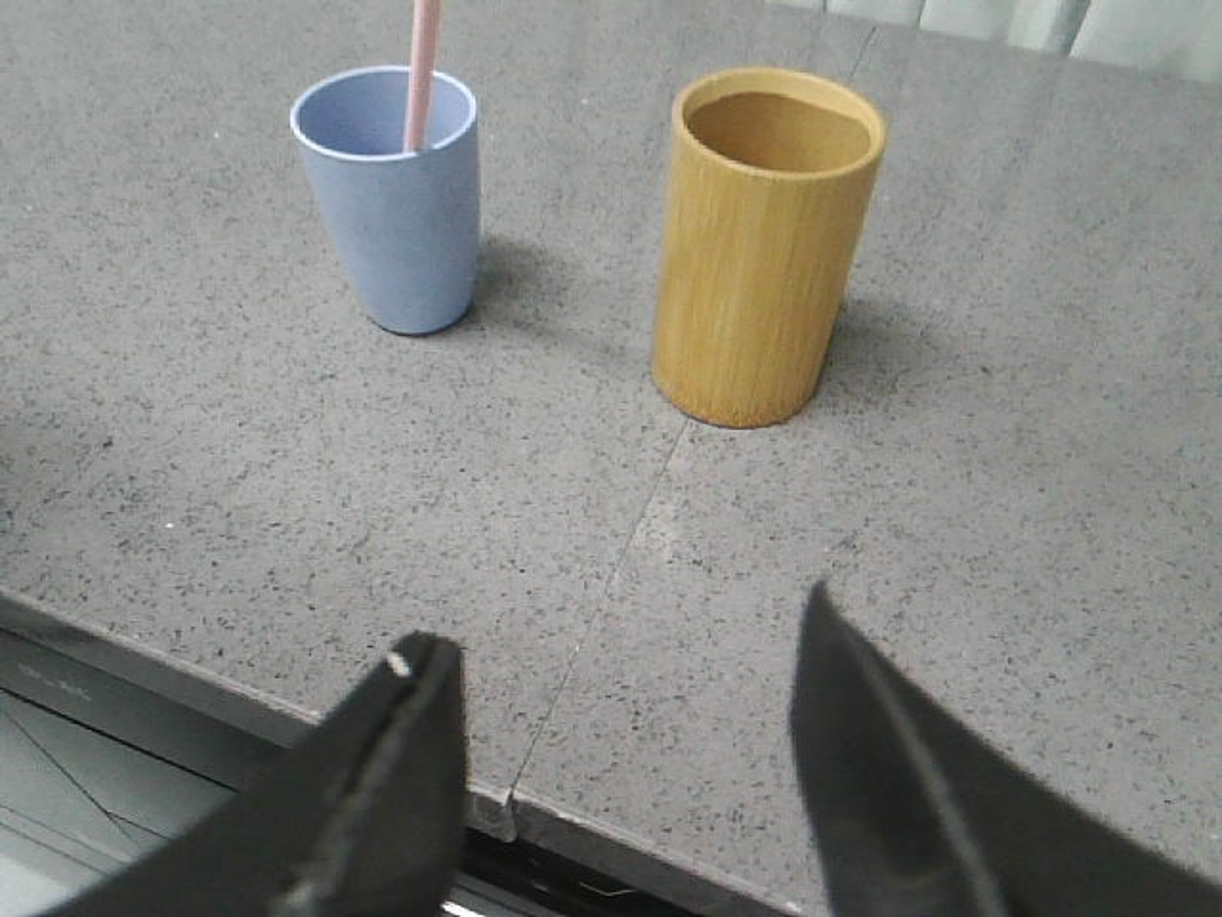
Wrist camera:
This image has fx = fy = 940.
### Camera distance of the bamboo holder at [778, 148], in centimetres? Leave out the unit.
40.2

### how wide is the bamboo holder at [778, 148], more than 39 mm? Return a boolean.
true

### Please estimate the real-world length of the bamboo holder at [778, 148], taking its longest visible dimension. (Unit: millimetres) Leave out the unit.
150

